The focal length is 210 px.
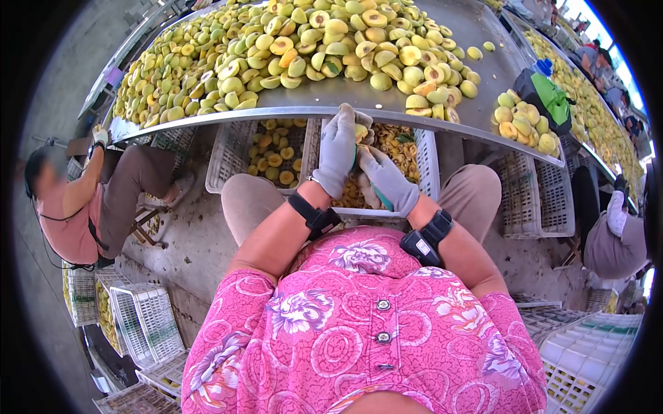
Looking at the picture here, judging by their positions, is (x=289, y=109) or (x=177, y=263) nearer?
(x=289, y=109)

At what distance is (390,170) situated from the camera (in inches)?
12.94

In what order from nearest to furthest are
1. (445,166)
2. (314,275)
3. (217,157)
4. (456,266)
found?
1. (314,275)
2. (456,266)
3. (217,157)
4. (445,166)

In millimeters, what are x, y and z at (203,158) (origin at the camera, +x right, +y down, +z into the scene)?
(-751, -298, 993)

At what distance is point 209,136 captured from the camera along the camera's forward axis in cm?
104.3

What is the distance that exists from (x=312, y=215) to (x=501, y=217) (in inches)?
39.40

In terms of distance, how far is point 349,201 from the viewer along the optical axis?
0.74m

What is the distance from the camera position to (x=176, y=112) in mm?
510

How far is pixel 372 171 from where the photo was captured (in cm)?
33.1

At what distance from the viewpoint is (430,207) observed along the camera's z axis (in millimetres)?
319

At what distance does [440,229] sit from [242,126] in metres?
0.88

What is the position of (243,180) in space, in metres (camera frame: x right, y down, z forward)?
(-0.236, -0.078, 0.491)

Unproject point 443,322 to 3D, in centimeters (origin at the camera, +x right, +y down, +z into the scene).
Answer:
(10.7, 11.2, 17.3)

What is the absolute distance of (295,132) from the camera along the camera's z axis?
96.2 centimetres

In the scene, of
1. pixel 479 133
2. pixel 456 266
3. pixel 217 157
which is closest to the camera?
pixel 456 266

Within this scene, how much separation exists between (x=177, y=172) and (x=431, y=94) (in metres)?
1.25

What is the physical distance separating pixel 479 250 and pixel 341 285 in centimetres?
23.0

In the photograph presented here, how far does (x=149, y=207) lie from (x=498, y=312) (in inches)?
62.43

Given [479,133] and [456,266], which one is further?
[479,133]

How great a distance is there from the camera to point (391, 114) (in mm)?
425

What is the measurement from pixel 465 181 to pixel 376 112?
250 mm

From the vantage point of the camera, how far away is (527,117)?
0.40 meters

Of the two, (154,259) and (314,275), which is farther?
(154,259)
